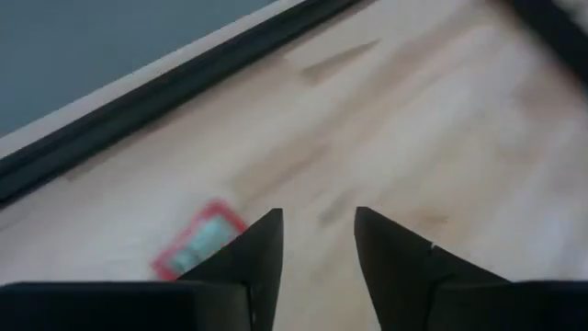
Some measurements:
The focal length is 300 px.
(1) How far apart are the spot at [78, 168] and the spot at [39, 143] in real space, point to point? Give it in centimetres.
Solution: about 2.7 cm
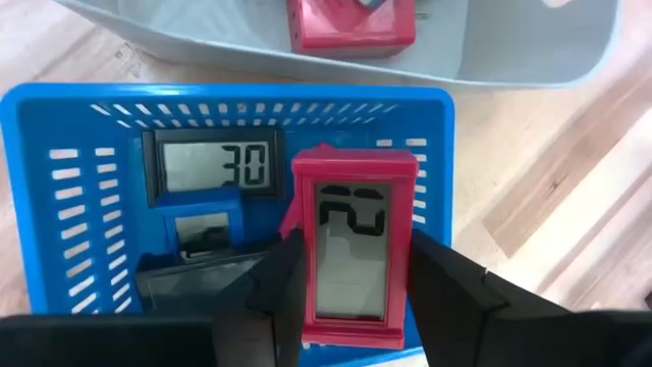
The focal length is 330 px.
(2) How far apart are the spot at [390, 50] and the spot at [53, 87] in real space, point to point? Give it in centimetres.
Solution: about 13.6 cm
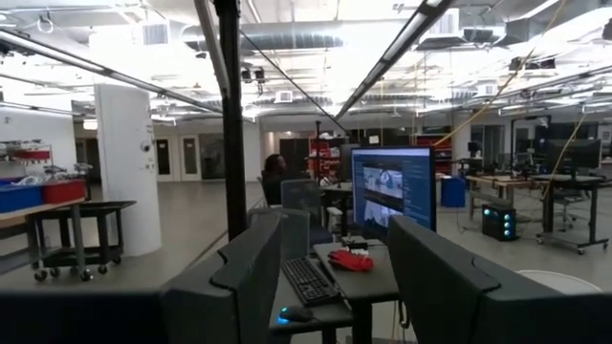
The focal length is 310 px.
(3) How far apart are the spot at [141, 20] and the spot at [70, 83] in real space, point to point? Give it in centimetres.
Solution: about 204.7 cm
